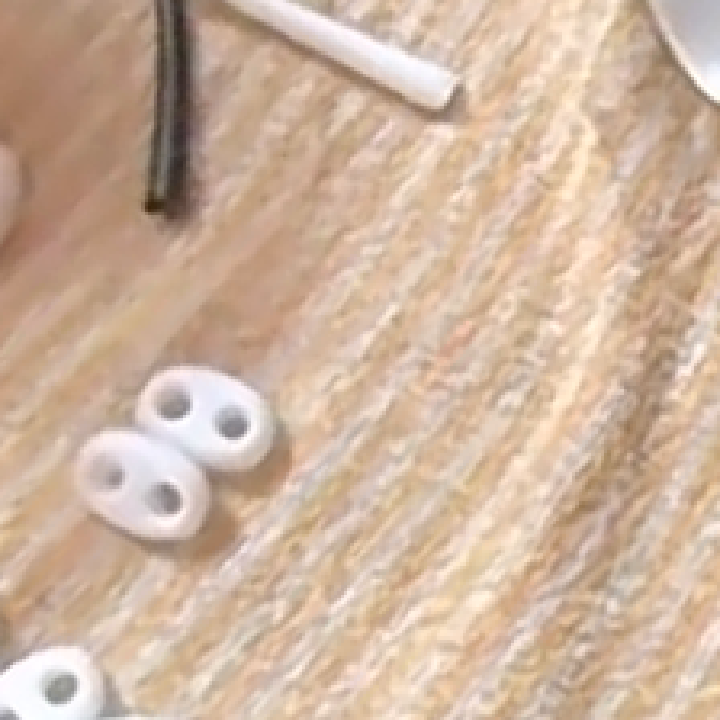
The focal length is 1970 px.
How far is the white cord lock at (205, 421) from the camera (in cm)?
31.8
